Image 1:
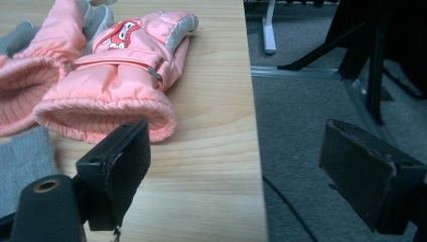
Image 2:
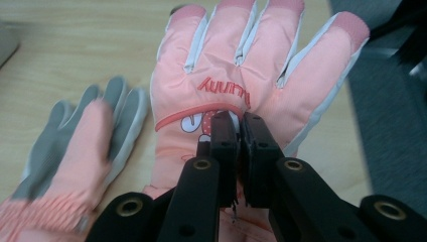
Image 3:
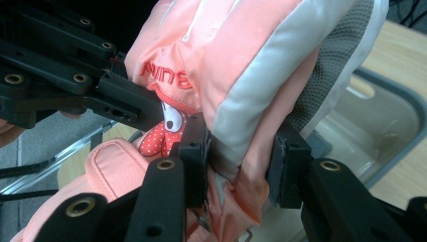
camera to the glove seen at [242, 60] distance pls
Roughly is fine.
Depth: 7 cm.

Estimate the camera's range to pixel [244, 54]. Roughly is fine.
The camera is 7 cm from pixel [244, 54].

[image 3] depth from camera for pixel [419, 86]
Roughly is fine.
29 cm.

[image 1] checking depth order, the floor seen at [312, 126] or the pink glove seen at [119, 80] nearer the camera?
Looks like the pink glove.

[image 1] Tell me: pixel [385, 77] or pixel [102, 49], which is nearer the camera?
Pixel [102, 49] is closer.

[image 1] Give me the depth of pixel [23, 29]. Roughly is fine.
That's 26 cm.

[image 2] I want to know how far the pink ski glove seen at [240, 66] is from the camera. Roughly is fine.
15 cm or so.

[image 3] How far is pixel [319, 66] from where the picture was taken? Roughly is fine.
Roughly 10 cm from the viewpoint.

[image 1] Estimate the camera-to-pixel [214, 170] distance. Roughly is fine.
About 16 cm from the camera.

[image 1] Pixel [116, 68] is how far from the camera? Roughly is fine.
It's roughly 16 cm from the lens.

